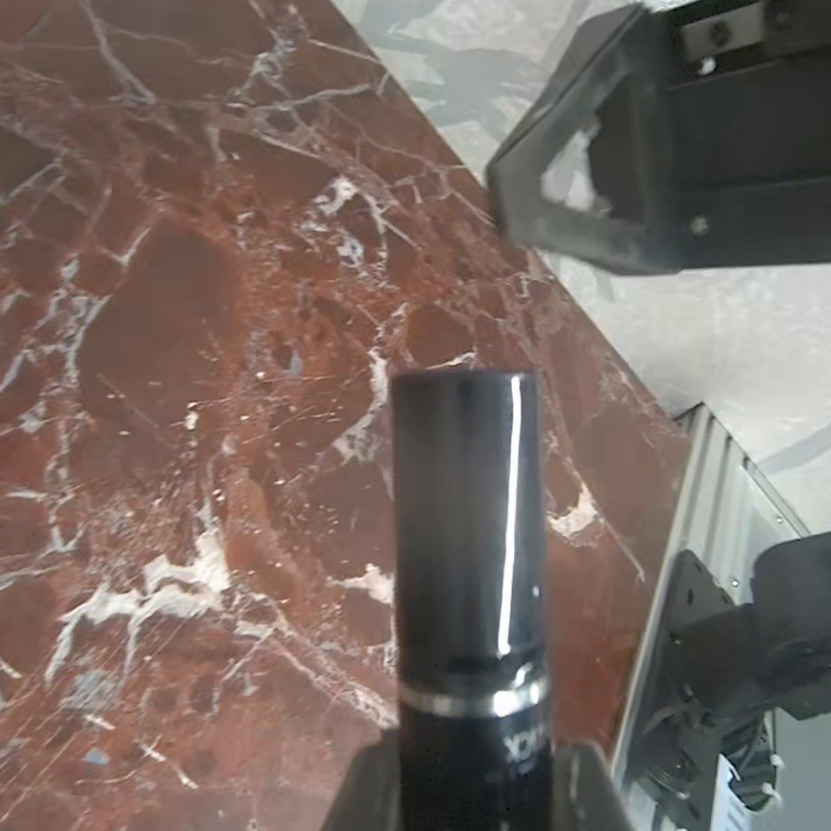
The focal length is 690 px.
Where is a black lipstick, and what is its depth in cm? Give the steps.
Location: (466, 586)
Edges: (399, 689), (551, 685)
Apparent span = √((551 − 399)² + (689 − 685)²) = 152 px
Actual span ≈ 1.8 cm
Depth = focal length × actual span / apparent span = 690 × 1.8 / 152 = 8.2 cm
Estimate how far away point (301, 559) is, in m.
0.357
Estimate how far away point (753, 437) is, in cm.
76.6
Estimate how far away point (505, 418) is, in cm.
8.3
